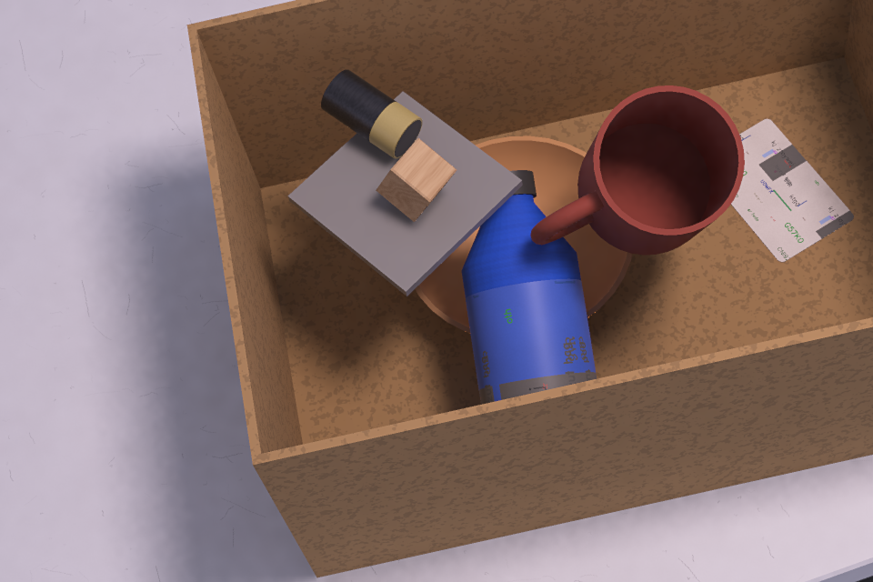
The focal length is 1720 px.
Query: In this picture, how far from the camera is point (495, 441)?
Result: 83.2 cm
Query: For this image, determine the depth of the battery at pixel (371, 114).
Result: 91.3 cm
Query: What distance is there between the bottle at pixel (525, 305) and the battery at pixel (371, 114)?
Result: 13.0 cm
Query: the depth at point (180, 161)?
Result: 108.9 cm
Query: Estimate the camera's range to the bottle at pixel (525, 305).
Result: 90.0 cm
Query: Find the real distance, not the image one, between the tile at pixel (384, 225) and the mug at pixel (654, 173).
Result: 15.2 cm
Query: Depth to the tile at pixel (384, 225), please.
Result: 91.2 cm
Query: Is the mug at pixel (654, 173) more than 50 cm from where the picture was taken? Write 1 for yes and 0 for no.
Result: 1
